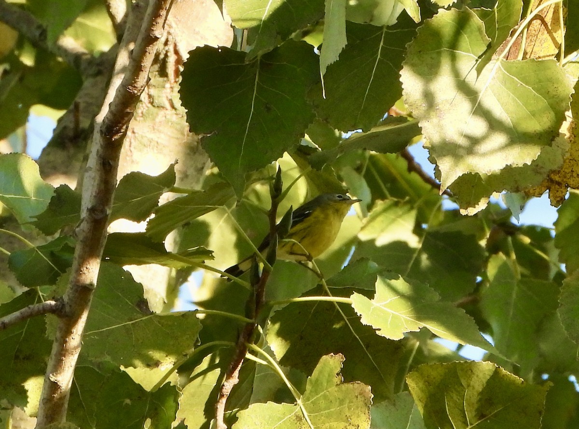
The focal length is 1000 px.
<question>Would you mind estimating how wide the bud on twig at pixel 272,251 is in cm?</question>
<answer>roughly 0.7 cm</answer>
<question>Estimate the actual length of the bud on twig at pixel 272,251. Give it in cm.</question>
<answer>roughly 2.4 cm</answer>
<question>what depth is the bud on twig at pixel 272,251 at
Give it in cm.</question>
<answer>roughly 74.9 cm</answer>
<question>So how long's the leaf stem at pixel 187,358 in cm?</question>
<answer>roughly 7.0 cm</answer>
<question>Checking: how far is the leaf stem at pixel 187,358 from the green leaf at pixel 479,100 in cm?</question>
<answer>roughly 29.1 cm</answer>
